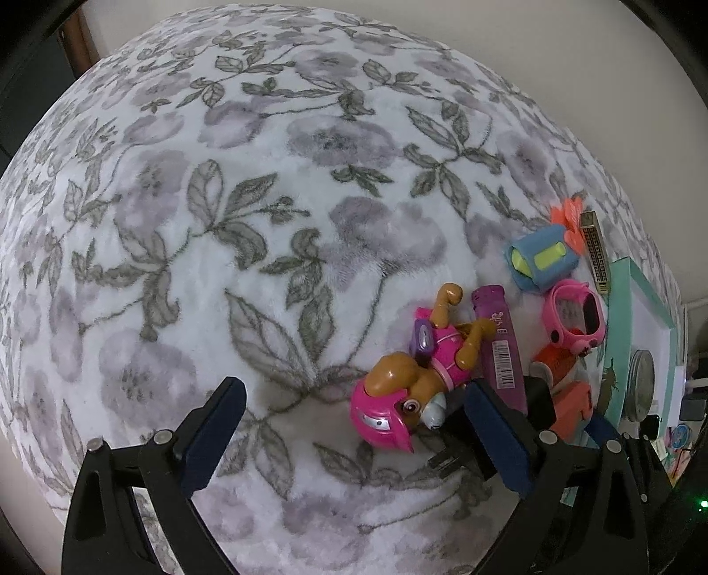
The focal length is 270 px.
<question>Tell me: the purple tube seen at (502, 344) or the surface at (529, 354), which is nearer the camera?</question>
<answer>The purple tube seen at (502, 344).</answer>
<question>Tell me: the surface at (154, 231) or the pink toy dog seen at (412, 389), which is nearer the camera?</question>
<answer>The pink toy dog seen at (412, 389).</answer>
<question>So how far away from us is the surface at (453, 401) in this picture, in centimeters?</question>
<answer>11.0 centimeters.</answer>
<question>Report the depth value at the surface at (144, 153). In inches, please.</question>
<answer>5.2 inches.</answer>
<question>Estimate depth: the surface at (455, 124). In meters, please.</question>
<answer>0.181 meters.</answer>
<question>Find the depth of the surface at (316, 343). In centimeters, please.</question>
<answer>13.1 centimeters.</answer>
